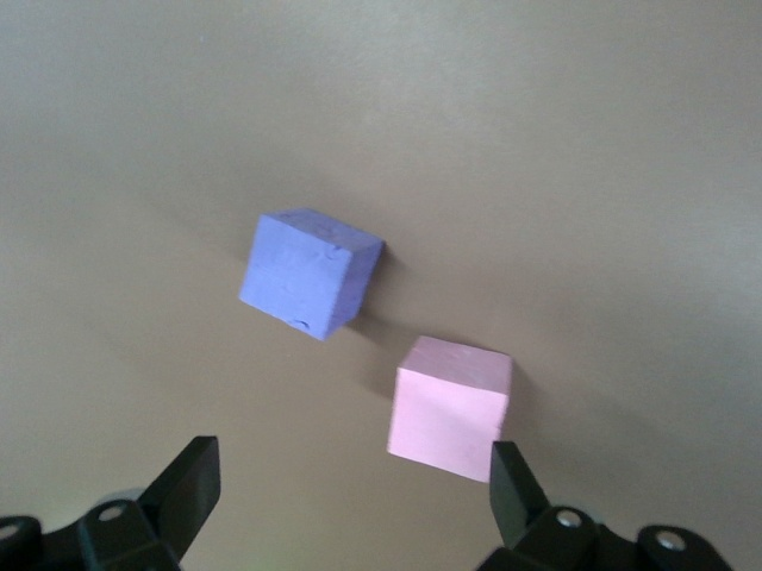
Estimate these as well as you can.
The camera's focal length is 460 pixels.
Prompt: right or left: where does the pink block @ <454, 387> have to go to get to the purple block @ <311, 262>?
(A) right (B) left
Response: B

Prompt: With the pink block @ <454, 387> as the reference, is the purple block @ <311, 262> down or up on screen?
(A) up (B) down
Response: A

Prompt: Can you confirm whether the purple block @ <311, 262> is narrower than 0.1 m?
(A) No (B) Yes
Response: B

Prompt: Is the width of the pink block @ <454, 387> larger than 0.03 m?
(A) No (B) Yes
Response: B

